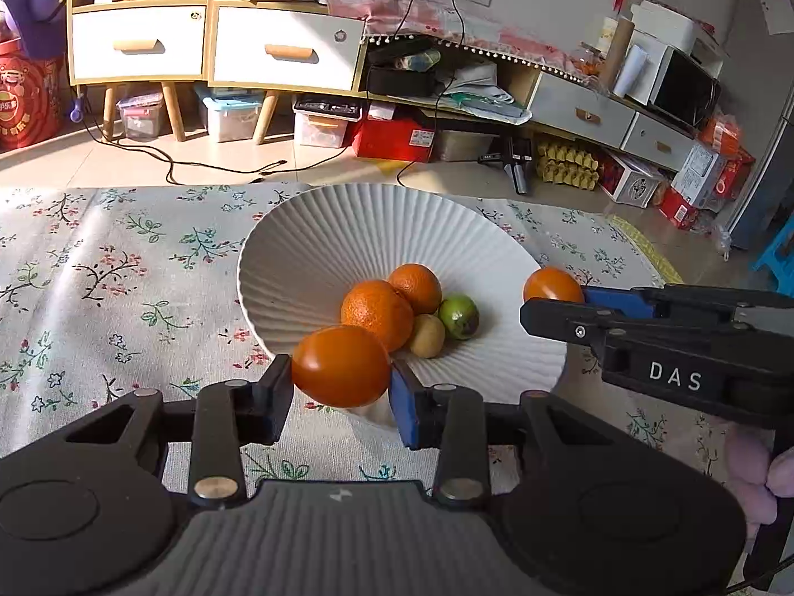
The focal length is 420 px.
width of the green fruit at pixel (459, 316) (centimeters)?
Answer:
2.3 centimeters
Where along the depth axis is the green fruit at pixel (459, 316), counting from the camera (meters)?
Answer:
0.242 meters
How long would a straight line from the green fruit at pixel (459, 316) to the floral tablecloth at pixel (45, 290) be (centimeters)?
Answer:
27.1 centimeters
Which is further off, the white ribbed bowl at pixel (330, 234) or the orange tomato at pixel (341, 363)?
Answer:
the white ribbed bowl
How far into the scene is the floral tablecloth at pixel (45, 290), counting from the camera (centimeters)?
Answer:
23.0 centimeters
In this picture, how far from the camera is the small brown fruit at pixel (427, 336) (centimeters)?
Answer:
23.6 centimeters
